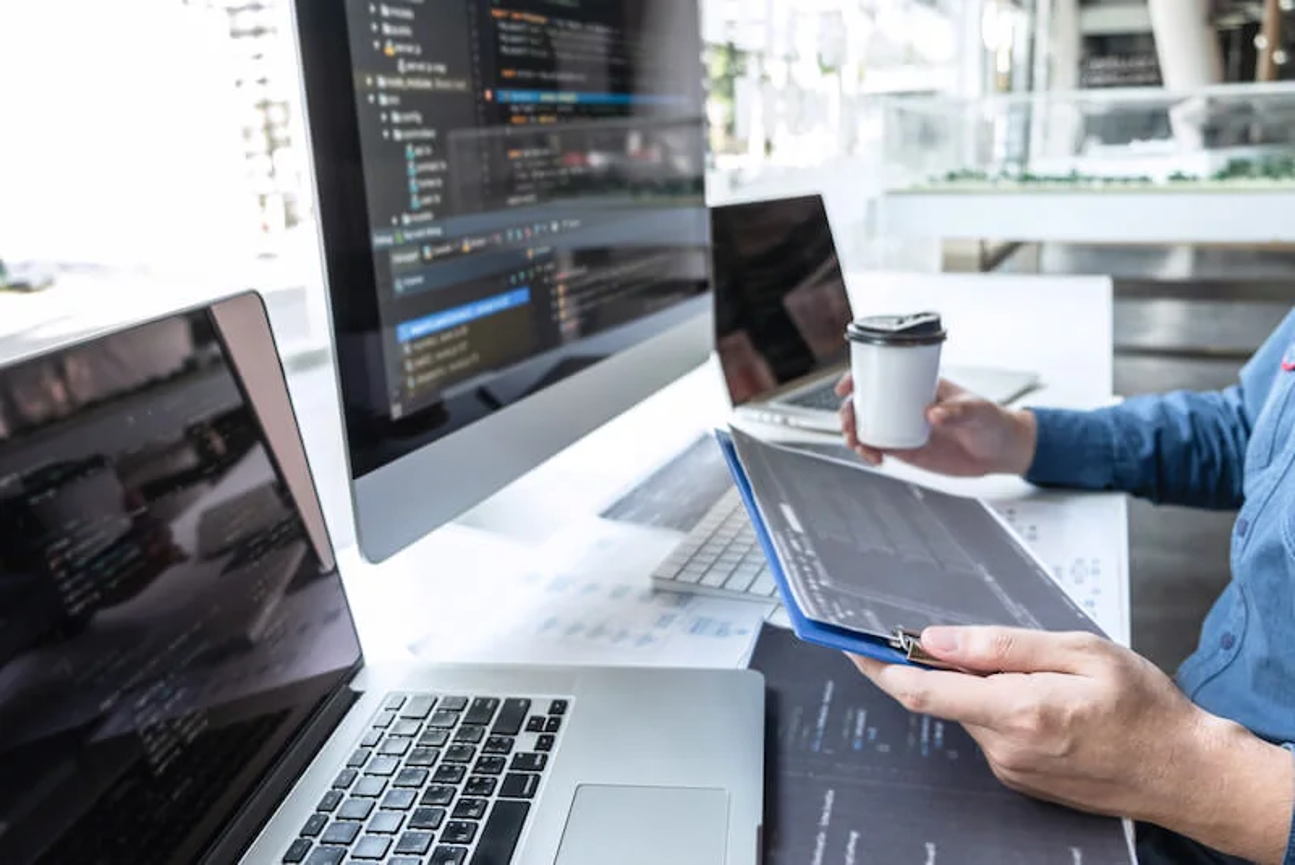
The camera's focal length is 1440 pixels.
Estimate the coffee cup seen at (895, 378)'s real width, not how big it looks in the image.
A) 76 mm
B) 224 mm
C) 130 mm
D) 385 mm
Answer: A
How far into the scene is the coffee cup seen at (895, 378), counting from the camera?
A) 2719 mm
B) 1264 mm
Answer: B
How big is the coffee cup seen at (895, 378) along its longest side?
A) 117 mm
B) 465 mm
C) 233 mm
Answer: A
